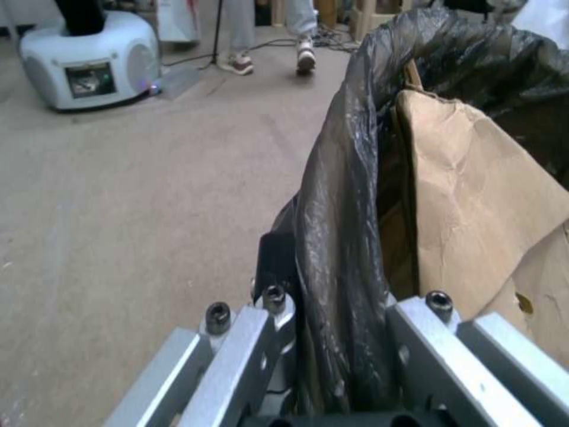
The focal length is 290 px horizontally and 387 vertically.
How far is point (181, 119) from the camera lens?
49.00 inches

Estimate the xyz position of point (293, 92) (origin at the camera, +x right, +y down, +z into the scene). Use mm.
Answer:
(42, -471, 1464)

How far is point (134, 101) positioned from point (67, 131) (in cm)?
30.0

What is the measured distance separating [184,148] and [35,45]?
70.9 cm

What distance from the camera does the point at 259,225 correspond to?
0.816 meters

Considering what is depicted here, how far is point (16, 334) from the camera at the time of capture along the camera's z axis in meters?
0.582

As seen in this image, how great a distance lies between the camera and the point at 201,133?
1171mm

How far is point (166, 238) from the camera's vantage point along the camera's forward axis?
0.777 meters

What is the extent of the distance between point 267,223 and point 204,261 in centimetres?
19.3

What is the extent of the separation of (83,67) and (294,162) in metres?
0.944

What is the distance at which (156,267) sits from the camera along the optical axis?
71.1cm

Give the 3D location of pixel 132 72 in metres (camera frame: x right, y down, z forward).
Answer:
(-0.687, -0.488, 1.292)

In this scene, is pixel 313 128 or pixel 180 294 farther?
pixel 313 128

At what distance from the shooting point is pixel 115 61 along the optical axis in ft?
4.032

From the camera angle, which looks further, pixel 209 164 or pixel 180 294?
pixel 209 164

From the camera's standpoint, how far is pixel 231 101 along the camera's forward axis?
53.91 inches

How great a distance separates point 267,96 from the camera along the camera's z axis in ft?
4.670

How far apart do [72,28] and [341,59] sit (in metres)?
1.408

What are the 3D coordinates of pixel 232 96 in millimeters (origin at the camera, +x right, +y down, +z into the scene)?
(-255, -442, 1411)

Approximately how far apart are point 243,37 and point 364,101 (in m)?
1.755

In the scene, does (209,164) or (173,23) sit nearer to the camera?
(209,164)

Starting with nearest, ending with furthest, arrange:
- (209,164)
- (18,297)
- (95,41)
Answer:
(18,297) → (209,164) → (95,41)

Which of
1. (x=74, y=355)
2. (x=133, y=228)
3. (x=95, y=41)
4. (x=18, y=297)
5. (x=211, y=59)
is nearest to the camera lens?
(x=74, y=355)
